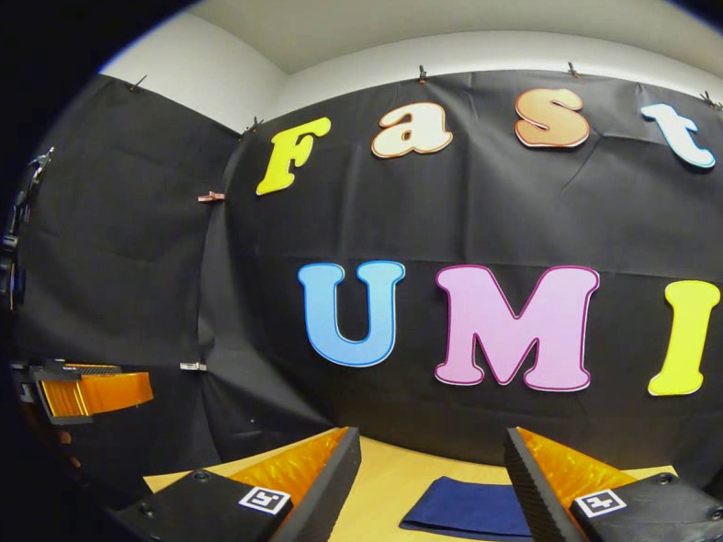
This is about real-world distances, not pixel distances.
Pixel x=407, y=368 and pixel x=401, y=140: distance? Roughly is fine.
Approximately 727 millimetres.
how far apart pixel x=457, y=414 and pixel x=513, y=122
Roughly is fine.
My estimate is 893 millimetres.
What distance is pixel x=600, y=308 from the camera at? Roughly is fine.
About 448 millimetres from the camera.
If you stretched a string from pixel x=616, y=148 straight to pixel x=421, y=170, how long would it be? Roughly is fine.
About 526 millimetres, straight-line.
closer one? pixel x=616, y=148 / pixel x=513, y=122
Pixel x=616, y=148 is the nearer one.
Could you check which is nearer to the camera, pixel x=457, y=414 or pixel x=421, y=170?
Going with pixel x=457, y=414.
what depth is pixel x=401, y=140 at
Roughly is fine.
I'd say 788 millimetres.
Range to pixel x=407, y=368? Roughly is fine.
702 millimetres from the camera.
